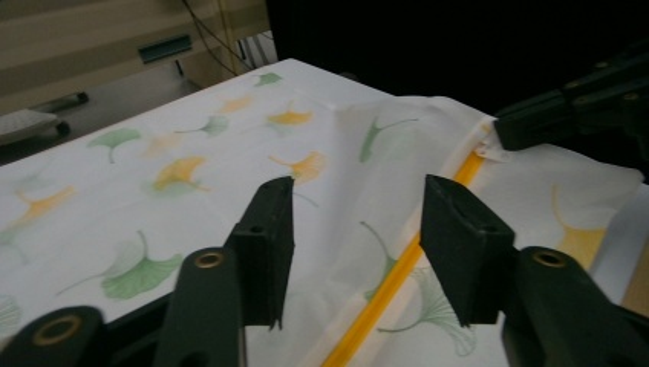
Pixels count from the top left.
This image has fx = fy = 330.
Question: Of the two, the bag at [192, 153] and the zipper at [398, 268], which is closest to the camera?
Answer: the zipper

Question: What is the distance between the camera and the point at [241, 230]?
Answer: 7.7 centimeters

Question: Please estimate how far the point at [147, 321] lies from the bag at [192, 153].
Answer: 31.2 centimeters

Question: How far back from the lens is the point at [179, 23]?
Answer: 124.5 centimeters

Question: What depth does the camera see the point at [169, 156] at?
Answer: 35.2 centimeters

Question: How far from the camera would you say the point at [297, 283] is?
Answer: 22.9 centimeters

